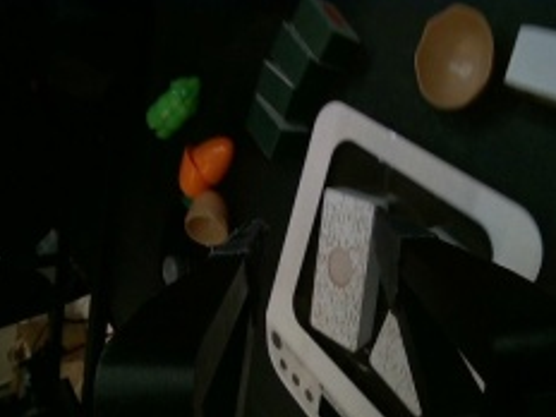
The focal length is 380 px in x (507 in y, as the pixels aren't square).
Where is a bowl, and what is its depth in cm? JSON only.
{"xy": [454, 58], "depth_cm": 22.7}
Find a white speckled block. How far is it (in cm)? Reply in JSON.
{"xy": [346, 295], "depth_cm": 23.4}
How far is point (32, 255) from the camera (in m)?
0.65
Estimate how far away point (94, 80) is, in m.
0.47
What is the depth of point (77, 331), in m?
0.76
